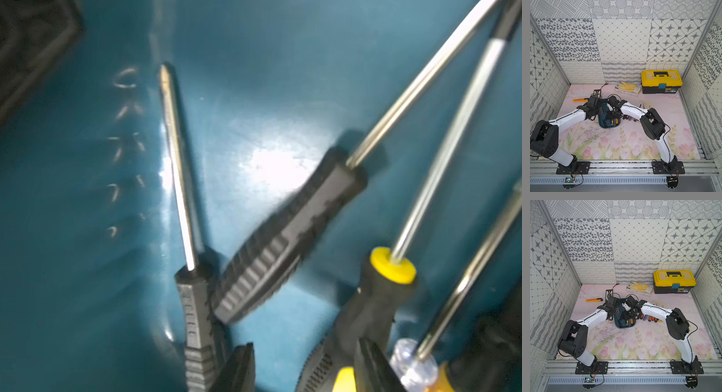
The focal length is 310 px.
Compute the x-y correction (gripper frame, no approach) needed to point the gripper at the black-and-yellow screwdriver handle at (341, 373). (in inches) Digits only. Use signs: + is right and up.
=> (+0.6, -0.8)
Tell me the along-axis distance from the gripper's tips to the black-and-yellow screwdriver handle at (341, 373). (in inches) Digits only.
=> 0.4
